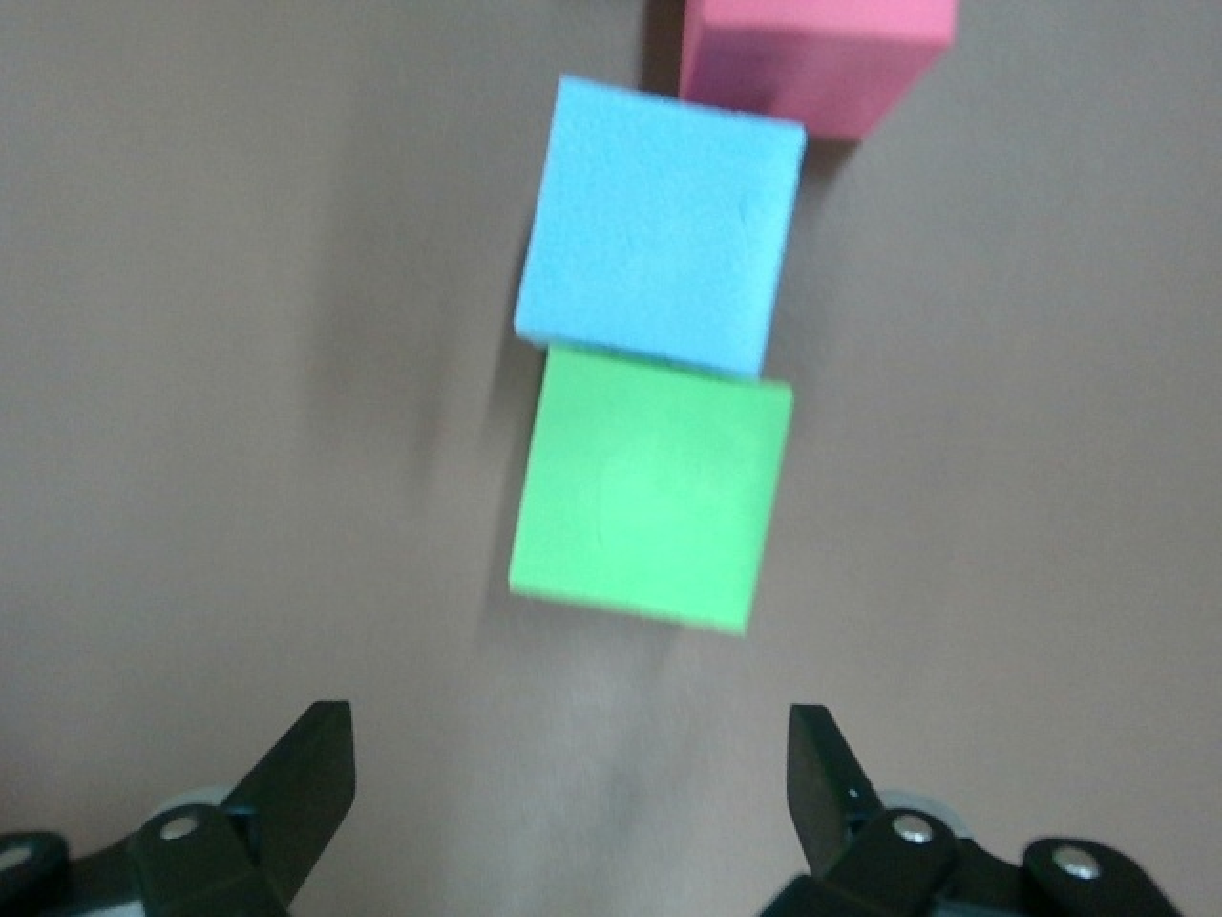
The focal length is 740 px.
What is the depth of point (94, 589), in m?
0.240
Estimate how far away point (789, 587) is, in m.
0.244
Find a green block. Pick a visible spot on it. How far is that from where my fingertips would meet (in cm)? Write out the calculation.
Where the fingertips would meet: at (570, 746), depth ≈ 16.4 cm
Green block: at (650, 501), depth ≈ 18.1 cm
Forward = object depth - fingertip depth = 18.1 - 16.4 = 1.7 cm
Right of the fingertips ≈ 1.8 cm
Down from the fingertips ≈ -5.4 cm
Total distance = sqrt(forward^2 + right^2 + down^2) = sqrt(1.7^2 + 1.8^2 + (-5.4)^2) = 5.9 cm
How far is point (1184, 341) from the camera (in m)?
0.240
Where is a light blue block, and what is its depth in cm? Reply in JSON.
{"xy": [659, 228], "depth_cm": 17.4}
